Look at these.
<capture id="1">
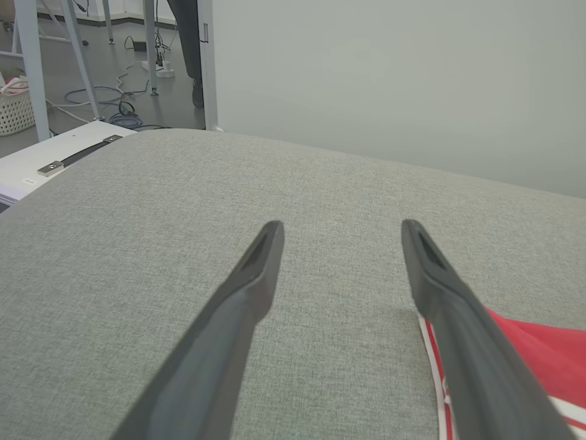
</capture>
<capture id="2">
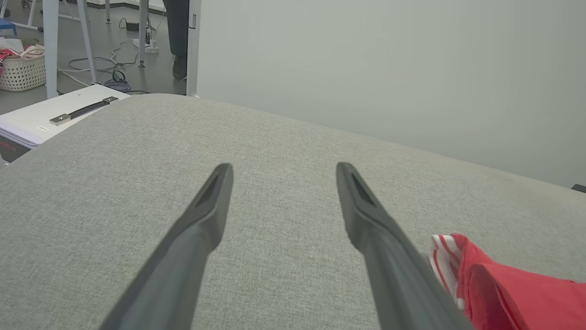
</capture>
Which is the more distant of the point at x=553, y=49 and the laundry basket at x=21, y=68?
The laundry basket at x=21, y=68.
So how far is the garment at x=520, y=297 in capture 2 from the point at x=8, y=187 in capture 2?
465 millimetres.
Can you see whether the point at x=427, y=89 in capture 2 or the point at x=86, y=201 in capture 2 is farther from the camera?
The point at x=427, y=89 in capture 2.
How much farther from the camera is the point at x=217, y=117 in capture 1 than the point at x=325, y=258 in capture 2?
467 millimetres.
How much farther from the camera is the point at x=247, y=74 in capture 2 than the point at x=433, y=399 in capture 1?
511 millimetres.
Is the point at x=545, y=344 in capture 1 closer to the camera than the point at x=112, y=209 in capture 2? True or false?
True.
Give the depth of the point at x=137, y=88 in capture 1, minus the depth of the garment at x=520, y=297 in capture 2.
1399 millimetres.
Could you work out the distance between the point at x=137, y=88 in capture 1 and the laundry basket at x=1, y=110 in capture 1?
691 millimetres.
